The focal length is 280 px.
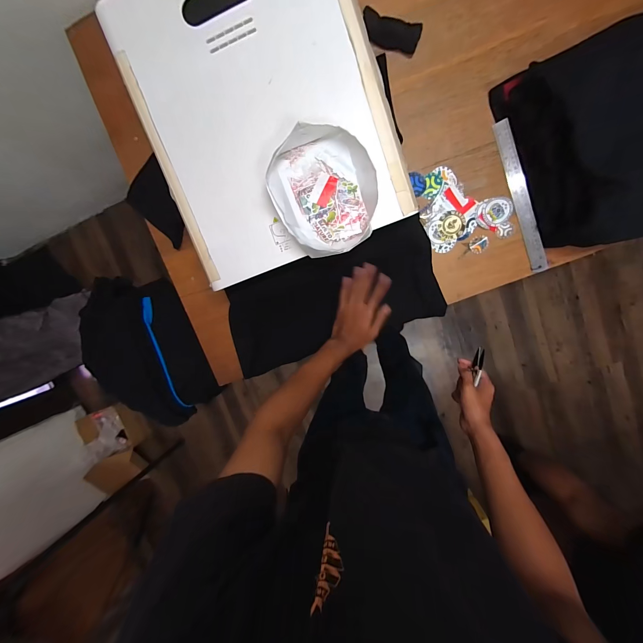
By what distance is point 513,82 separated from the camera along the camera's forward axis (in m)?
0.56

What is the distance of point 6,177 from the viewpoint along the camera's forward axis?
1.01m

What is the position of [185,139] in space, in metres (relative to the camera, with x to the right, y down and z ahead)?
(-0.237, -0.318, 0.492)

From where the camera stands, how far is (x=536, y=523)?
0.42m

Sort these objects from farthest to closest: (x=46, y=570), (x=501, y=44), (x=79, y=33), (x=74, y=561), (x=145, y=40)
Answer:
(x=74, y=561)
(x=46, y=570)
(x=79, y=33)
(x=501, y=44)
(x=145, y=40)

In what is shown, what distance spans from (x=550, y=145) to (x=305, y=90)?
1.479ft

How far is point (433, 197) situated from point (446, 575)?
2.184ft

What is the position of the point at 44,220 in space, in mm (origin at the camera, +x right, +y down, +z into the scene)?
(-1187, -432, 1208)

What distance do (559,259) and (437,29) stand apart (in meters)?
0.55

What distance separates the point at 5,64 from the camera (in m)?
0.99

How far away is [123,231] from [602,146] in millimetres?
1960

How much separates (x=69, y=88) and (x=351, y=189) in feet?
5.21

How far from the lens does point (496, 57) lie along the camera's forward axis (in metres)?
0.57

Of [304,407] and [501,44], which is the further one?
[501,44]

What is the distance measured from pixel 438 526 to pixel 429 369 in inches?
45.22

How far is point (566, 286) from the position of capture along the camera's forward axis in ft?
4.40

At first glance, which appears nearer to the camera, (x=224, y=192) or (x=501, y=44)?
(x=224, y=192)

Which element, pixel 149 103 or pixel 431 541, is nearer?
pixel 431 541

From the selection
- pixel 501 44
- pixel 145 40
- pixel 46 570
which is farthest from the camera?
pixel 46 570

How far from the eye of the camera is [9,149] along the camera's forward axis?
39.95 inches

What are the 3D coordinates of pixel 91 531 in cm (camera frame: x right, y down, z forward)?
(-96.7, 88.4, 118.7)

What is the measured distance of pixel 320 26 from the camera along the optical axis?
0.45 metres

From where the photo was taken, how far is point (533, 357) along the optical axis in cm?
145.1
